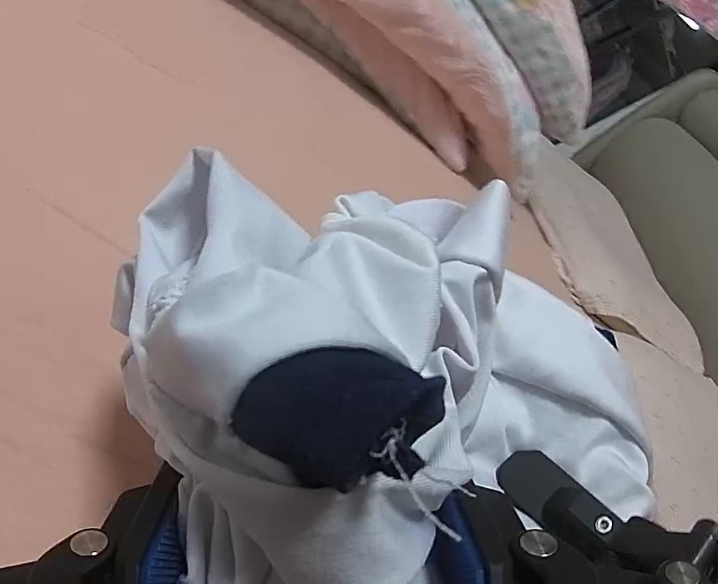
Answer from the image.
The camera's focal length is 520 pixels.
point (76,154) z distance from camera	265 mm
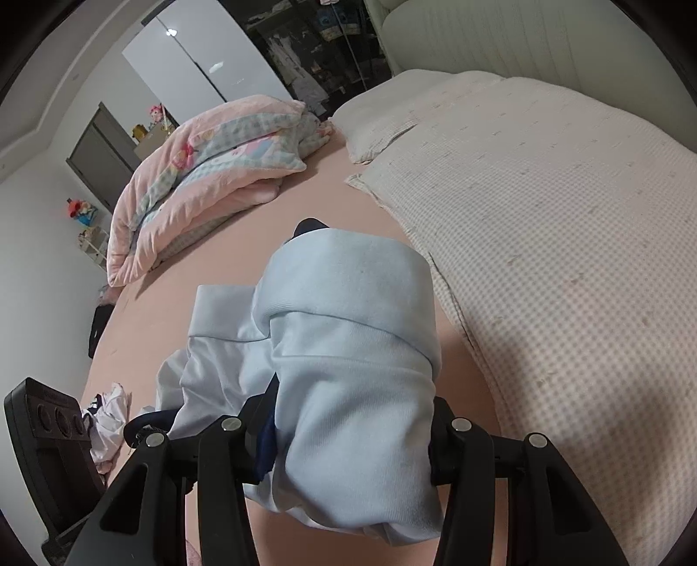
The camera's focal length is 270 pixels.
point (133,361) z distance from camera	565 mm
